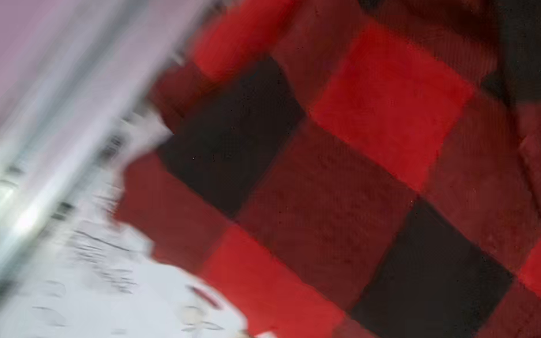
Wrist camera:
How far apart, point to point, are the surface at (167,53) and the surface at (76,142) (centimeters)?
About 4.8 centimeters apart.
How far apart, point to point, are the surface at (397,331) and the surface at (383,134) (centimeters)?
About 5.5 centimeters apart.
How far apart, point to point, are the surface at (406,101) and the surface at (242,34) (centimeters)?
About 5.1 centimeters apart.
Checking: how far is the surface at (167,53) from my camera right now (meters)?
Close to 0.156 meters.
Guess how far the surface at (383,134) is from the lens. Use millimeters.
It's about 114 millimeters away.
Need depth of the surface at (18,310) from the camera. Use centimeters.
17.0 centimeters from the camera.
